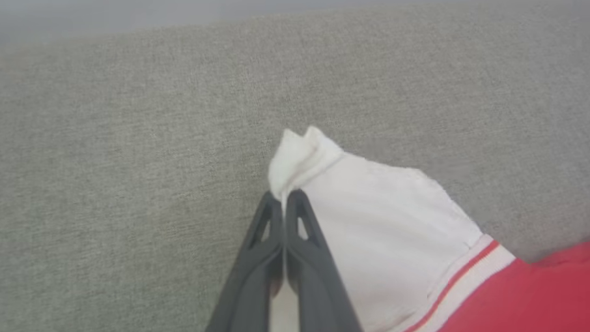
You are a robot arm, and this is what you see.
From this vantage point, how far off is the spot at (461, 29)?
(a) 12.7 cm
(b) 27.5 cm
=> (b) 27.5 cm
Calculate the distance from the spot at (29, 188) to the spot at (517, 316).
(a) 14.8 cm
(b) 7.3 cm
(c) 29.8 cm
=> (c) 29.8 cm
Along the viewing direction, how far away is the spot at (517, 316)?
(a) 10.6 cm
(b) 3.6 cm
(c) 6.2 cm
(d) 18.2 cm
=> (d) 18.2 cm
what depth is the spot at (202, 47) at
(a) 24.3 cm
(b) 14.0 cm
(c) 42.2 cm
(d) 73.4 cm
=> (a) 24.3 cm
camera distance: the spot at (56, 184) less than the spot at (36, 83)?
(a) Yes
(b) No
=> (a) Yes
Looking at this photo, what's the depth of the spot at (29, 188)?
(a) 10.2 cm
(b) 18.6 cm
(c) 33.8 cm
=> (b) 18.6 cm
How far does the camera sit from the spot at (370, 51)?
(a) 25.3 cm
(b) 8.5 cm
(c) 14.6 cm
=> (a) 25.3 cm
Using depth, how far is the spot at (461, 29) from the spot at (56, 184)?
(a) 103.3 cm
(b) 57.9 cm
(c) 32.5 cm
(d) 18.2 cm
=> (c) 32.5 cm
